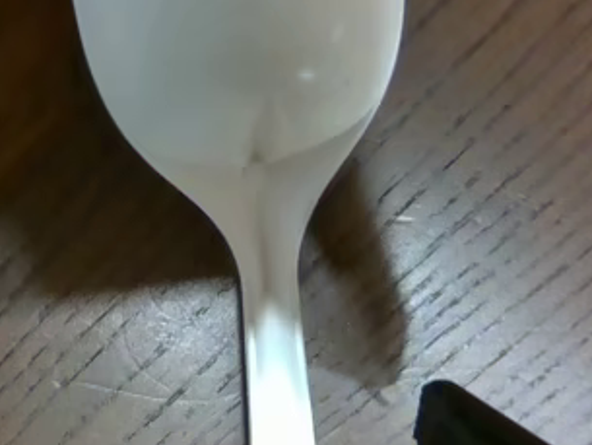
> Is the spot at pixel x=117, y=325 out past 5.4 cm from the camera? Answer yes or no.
Yes.
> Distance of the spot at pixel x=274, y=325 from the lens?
9.2 cm.
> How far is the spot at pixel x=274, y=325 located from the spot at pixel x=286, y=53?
3.9 cm.
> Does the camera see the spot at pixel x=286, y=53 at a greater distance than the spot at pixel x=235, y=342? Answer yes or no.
No.
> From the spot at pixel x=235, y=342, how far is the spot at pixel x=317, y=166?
3.1 cm.
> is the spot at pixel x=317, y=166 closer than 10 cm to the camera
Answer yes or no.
Yes.
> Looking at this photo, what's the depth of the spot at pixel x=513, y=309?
10.6 cm.
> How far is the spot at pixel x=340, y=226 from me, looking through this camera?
9.1 cm.
